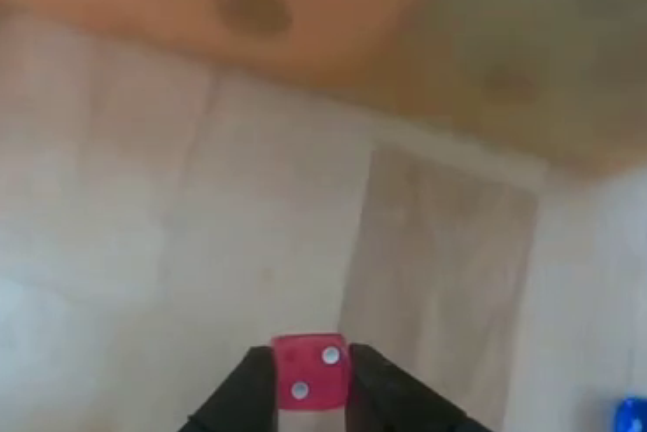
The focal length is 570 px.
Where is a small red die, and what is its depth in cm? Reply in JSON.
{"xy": [308, 369], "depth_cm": 10.2}
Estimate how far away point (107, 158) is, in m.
0.132
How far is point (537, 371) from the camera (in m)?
0.141
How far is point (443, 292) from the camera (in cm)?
14.0
